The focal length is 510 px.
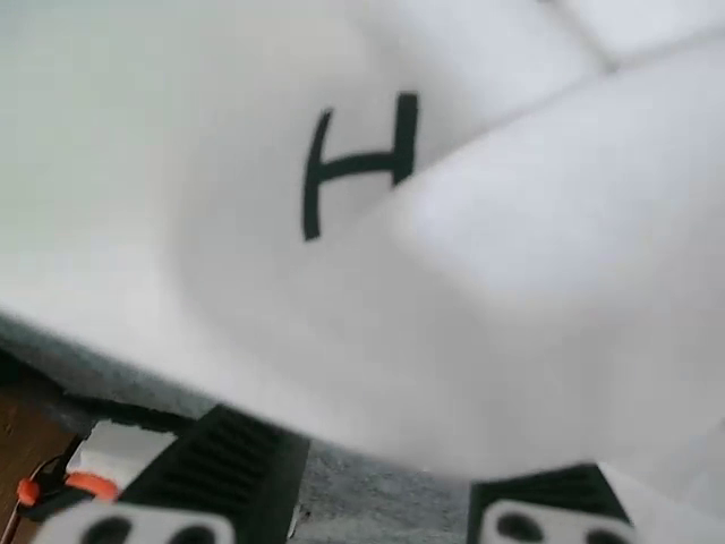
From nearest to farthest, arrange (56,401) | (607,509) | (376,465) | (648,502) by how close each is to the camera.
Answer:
1. (607,509)
2. (648,502)
3. (376,465)
4. (56,401)

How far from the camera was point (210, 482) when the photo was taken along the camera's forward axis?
0.084m

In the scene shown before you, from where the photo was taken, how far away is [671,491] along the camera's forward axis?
0.517ft

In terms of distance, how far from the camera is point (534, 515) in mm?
74

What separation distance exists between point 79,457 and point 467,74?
24.5 centimetres

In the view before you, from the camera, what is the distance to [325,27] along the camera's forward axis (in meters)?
0.079

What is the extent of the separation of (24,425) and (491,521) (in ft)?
0.814

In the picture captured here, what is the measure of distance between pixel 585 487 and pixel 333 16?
0.083 metres

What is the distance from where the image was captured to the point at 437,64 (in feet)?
0.258

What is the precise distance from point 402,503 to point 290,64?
0.187 meters

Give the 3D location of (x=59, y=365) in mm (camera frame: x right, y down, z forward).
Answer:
(-120, 36, 196)

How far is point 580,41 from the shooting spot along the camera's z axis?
2.85 inches

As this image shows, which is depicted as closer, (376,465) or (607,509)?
(607,509)

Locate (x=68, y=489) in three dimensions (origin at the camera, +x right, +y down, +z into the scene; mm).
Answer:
(-142, 101, 237)

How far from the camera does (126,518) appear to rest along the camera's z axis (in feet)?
0.232

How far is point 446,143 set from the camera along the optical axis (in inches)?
3.45

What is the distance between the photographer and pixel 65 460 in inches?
9.96

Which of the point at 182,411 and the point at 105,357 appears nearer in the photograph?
the point at 105,357

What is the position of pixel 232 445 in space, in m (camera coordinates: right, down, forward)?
(-0.026, 0.032, 0.093)

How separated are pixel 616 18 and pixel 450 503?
18.6cm

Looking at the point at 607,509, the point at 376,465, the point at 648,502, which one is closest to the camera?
the point at 607,509

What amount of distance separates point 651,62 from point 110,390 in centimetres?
20.8

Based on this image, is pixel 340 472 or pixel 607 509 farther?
pixel 340 472
